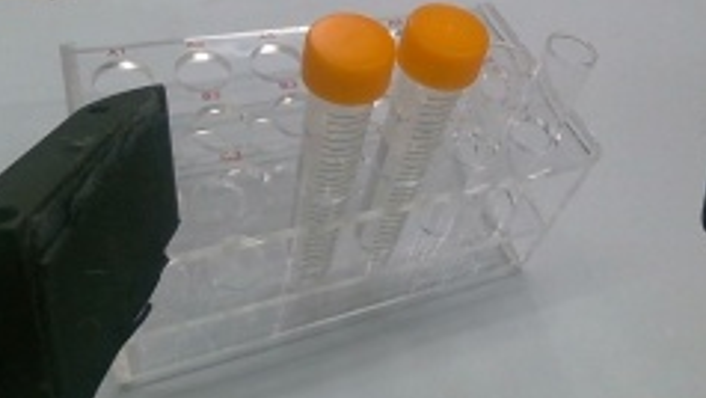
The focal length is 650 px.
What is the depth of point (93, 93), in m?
0.188
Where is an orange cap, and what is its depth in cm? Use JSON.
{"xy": [348, 46], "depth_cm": 14.4}
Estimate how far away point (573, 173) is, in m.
0.208
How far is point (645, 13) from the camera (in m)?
0.409
